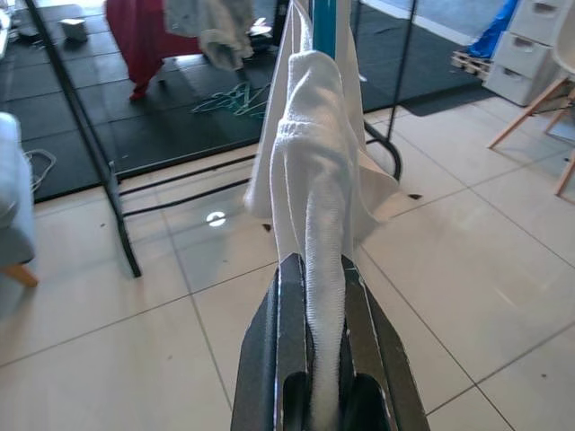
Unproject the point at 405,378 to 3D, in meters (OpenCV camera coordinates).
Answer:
(0.020, 0.029, 0.064)

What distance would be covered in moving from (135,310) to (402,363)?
105.0cm

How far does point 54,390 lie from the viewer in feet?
2.762

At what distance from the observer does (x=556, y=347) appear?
0.971 meters

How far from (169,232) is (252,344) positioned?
120.2cm

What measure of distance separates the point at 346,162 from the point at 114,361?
38.88 inches

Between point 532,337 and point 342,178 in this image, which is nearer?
point 342,178

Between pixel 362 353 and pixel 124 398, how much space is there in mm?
960

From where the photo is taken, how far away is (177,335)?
946 mm

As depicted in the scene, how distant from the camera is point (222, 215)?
1.271 metres

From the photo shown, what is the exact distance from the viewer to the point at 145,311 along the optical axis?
988 mm

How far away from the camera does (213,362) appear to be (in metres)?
0.904

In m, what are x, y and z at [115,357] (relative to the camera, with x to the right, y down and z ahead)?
(-0.435, 0.362, 0.897)

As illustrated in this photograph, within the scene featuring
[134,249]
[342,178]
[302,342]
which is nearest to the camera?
[302,342]

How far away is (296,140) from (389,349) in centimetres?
5.7

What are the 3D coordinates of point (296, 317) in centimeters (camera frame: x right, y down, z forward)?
(0.1, 2.1, 7.1)

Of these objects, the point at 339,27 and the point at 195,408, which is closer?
the point at 339,27

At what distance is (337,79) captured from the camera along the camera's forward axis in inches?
4.68

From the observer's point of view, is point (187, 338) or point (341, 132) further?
point (187, 338)

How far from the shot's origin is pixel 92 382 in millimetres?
857

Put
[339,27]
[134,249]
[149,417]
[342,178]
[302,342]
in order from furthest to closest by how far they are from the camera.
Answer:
[134,249]
[149,417]
[339,27]
[342,178]
[302,342]

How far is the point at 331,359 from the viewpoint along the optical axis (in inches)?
2.74
